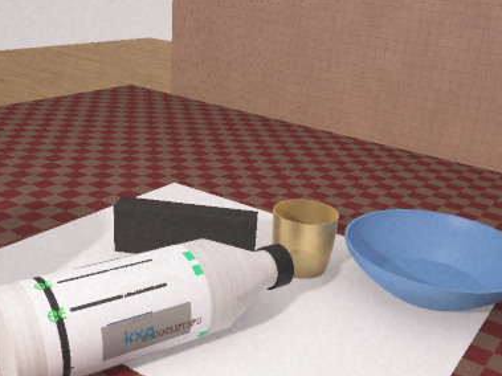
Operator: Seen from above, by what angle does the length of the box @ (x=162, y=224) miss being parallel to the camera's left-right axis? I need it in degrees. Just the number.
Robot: 7
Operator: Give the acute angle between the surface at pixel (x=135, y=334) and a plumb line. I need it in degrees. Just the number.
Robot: 3
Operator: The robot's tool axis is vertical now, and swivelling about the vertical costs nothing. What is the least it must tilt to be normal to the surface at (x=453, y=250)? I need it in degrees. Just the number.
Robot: 40
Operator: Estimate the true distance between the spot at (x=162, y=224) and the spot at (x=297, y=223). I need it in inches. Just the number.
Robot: 4
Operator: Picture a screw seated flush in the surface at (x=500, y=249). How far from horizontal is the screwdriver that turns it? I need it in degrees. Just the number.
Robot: 37
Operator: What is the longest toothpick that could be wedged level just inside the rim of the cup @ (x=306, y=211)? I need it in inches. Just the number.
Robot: 2
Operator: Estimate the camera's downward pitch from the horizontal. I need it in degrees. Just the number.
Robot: 20
